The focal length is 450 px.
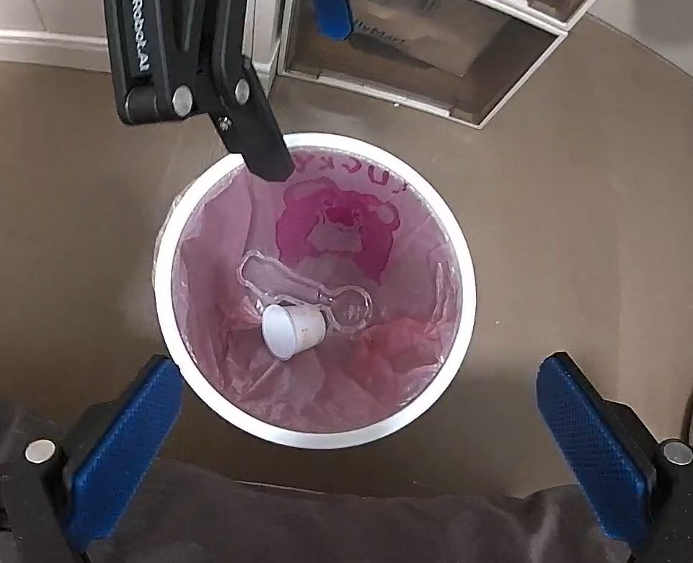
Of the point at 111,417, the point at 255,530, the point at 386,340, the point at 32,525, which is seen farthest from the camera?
the point at 386,340

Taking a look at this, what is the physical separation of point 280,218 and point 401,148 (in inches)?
13.11

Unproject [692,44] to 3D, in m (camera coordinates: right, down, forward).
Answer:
(1.000, -0.653, 0.848)

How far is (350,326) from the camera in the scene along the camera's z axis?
564 mm

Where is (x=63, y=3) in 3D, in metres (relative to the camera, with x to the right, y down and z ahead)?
(-0.443, -0.410, 0.478)

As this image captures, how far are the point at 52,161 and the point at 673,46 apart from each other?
153.2cm

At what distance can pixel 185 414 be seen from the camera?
0.56 meters

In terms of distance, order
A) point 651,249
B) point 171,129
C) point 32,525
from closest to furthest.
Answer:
point 32,525, point 171,129, point 651,249

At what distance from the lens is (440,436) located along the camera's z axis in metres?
0.61

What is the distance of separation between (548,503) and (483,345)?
16.38 inches

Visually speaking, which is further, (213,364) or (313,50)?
(313,50)

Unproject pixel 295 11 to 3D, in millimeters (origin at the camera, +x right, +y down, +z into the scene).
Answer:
(-77, -388, 556)

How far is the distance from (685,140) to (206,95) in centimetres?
129.6

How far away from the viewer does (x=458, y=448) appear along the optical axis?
615 mm

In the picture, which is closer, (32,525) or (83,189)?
(32,525)

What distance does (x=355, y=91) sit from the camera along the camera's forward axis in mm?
721

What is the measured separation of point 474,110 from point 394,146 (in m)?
0.17

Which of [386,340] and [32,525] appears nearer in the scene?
[32,525]

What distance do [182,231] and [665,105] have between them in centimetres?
125.7

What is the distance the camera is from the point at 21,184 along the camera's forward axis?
0.57m

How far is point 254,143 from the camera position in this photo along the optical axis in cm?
13.8

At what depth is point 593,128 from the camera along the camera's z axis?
0.83m

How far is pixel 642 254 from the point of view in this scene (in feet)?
2.54
